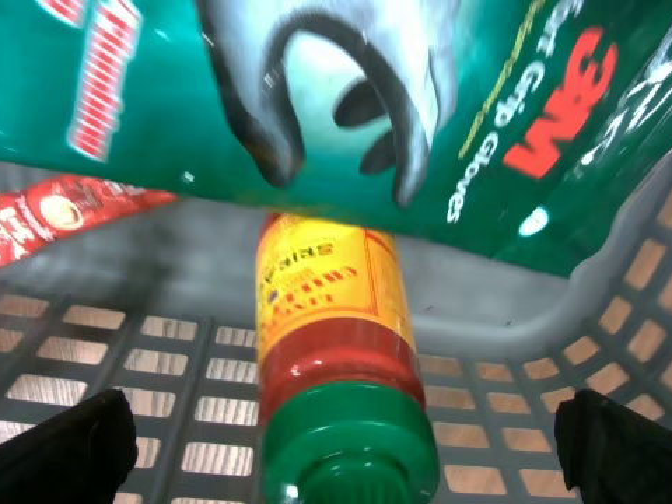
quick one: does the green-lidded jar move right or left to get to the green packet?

right

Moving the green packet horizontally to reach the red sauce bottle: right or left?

left

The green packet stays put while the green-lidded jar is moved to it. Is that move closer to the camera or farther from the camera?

farther

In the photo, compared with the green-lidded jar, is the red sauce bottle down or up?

up

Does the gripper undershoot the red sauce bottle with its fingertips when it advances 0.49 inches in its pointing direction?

Yes.

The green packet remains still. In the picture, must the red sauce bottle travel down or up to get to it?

up

